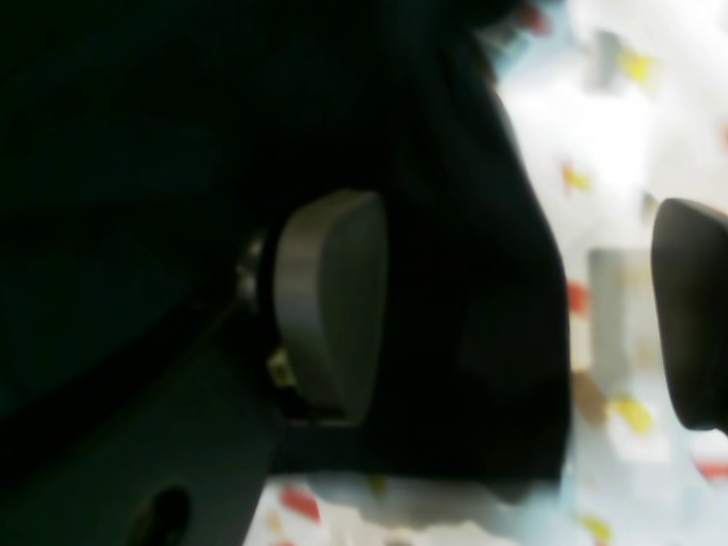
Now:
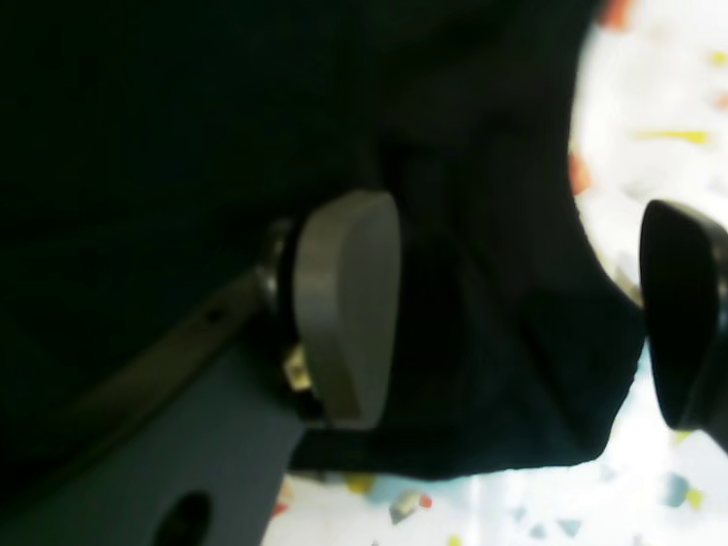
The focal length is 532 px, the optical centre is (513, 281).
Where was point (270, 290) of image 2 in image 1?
on the gripper
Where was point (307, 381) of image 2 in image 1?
on the gripper
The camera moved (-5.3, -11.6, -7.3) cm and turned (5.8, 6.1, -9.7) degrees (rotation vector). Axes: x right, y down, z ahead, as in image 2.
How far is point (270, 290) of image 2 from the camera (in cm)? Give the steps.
Match in image 1: it moves with the camera, so can't triangulate
Estimated depth ~ 8.2 cm
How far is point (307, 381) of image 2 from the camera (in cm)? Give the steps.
Match in image 1: it moves with the camera, so can't triangulate
Estimated depth ~ 8.8 cm
